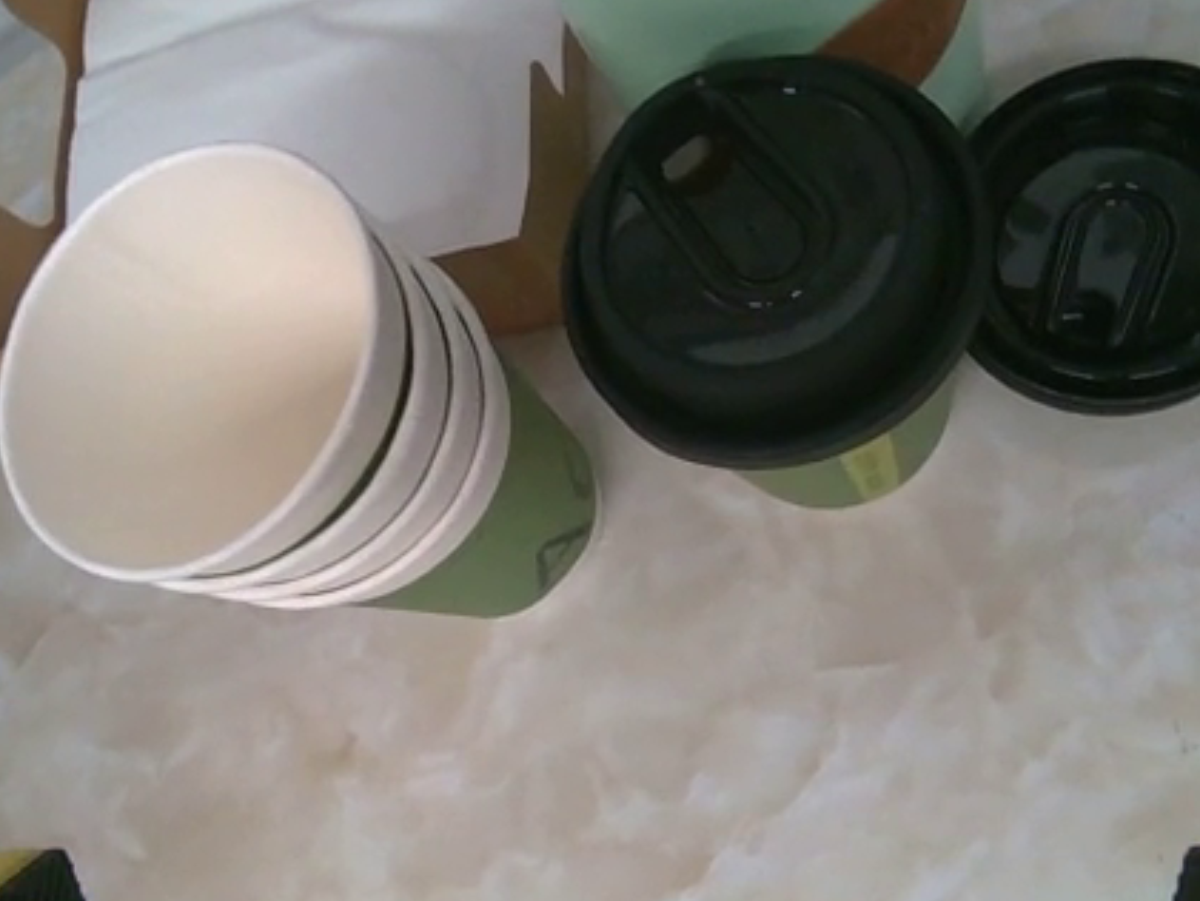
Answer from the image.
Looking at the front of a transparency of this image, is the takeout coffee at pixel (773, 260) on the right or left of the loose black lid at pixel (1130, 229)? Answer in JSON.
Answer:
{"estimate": "left"}
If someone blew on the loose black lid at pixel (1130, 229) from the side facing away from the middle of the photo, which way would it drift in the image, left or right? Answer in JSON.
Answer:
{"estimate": "left"}
